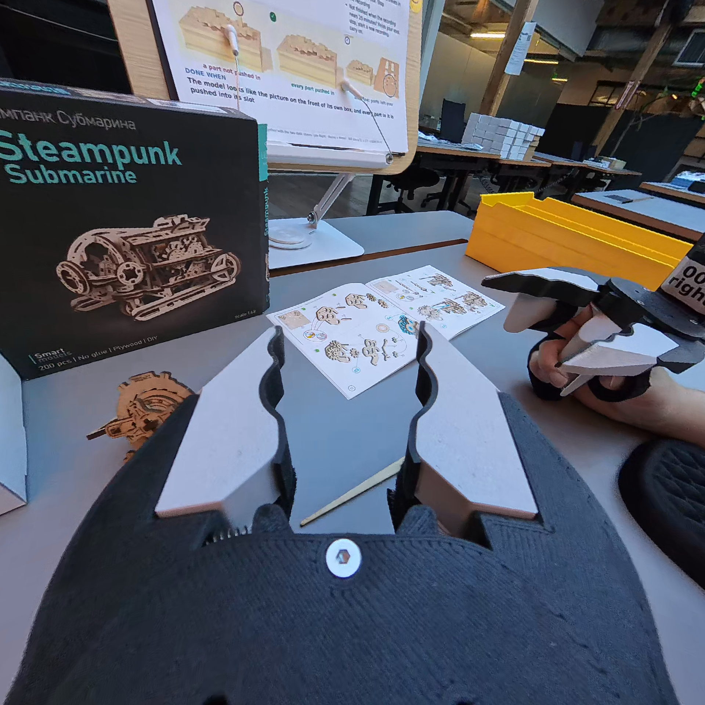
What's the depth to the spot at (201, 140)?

0.197 m

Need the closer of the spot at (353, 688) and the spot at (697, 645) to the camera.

the spot at (353, 688)

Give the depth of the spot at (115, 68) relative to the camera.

0.789 m

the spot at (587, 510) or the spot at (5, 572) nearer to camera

the spot at (587, 510)

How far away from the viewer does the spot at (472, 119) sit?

2.786 m

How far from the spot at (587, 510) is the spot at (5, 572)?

0.240 m

